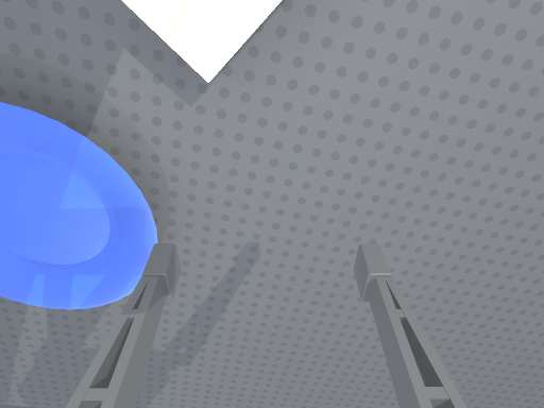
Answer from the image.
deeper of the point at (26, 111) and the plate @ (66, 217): the plate @ (66, 217)
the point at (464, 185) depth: 20.0 centimeters
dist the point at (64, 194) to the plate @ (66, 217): 1.7 centimeters
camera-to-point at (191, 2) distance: 12.7 centimeters
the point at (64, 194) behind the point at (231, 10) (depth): 6.9 centimeters
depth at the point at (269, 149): 18.7 centimeters
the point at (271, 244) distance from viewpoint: 22.4 centimeters
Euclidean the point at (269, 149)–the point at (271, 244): 6.9 centimeters
